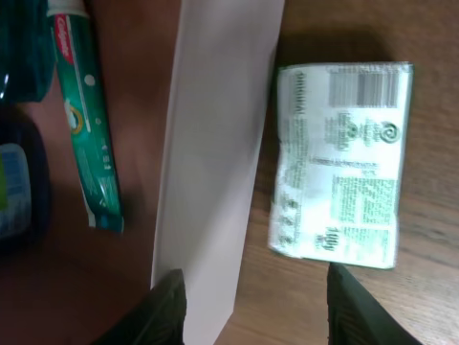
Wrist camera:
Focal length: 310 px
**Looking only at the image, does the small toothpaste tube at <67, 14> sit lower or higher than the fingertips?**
higher

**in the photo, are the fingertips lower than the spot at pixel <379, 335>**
no

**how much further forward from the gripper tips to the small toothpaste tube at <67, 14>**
~4.5 inches

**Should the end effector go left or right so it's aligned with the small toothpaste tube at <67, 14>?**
left

